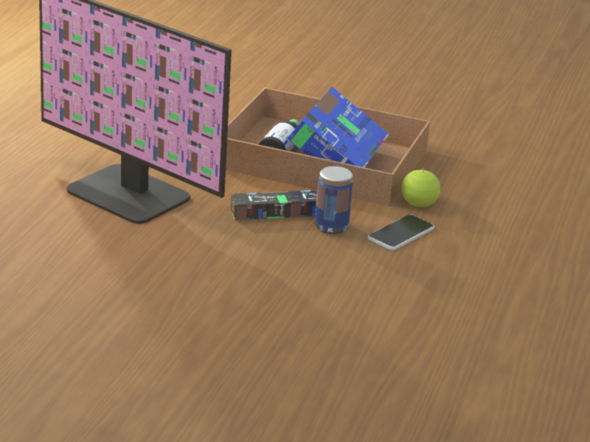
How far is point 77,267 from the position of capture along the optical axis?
2762mm

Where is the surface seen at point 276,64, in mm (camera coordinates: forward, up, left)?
(3712, 400, 48)

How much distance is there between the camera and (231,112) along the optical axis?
11.266ft

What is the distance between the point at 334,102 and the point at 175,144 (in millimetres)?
470

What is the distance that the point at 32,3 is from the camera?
13.060 feet

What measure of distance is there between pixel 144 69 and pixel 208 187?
26.5 centimetres

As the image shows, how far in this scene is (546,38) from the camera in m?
4.005

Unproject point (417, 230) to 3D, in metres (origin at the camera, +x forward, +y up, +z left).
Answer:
(2.964, -0.019, -0.250)

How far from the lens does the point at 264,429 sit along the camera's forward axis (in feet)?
7.714

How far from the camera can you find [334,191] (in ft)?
9.481

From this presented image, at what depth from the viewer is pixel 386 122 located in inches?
130.52

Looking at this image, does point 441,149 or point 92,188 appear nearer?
point 92,188

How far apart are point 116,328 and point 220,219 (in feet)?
1.508

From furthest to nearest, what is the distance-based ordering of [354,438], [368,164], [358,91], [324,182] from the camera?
[358,91] → [368,164] → [324,182] → [354,438]

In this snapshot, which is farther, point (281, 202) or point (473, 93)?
point (473, 93)

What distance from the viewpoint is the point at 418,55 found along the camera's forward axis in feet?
12.567

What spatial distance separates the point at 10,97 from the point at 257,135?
1.962ft

